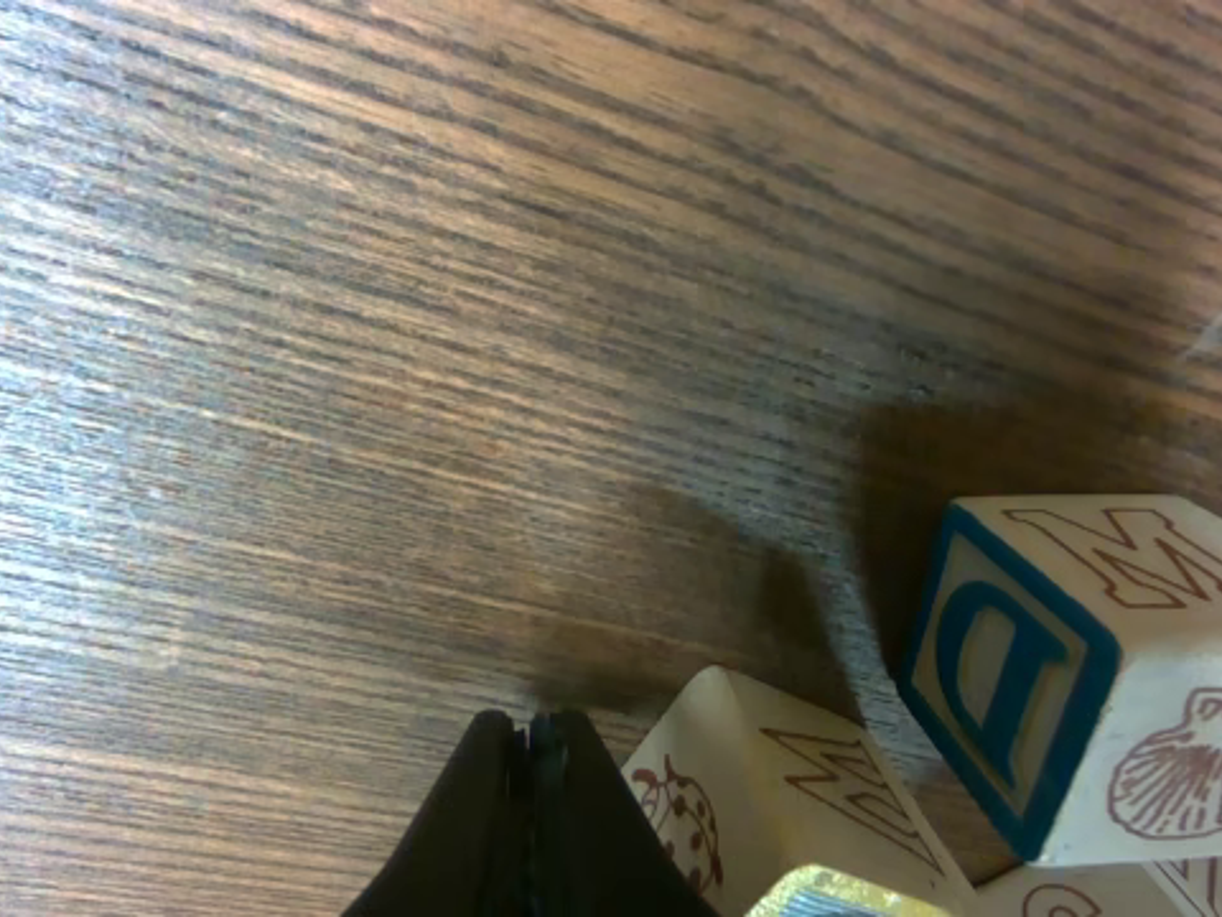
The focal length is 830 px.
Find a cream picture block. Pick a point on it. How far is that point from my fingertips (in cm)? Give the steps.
Where the fingertips would meet: pixel (528, 753), depth ≈ 9.5 cm
Cream picture block: pixel (1126, 673), depth ≈ 7.3 cm
Ahead = object depth − fingertip depth = 7.3 − 9.5 = -2.2 cm
Right of the fingertips ≈ 5.4 cm
Down from the fingertips ≈ -1.5 cm
Total distance = √(ahead² + right² + down²) = √((-2.2)² + 5.4² + (-1.5)²) = 6.0 cm
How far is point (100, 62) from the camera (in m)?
0.072
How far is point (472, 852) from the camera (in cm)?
6.3
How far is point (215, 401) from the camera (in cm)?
8.6
